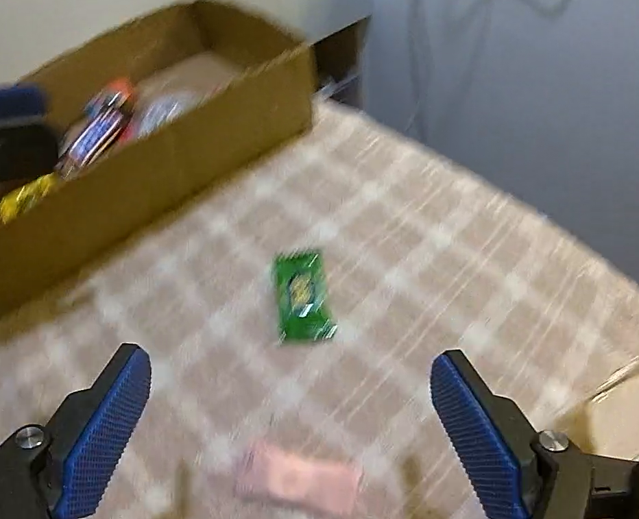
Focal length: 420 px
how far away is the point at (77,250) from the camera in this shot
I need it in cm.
21.1 centimetres.
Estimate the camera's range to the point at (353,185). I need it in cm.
24.9 centimetres.
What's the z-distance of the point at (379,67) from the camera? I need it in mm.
745 millimetres.
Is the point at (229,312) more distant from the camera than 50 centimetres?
No.
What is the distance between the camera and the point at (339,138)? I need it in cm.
27.5 centimetres.
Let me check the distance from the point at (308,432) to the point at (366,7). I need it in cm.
71.1 centimetres.
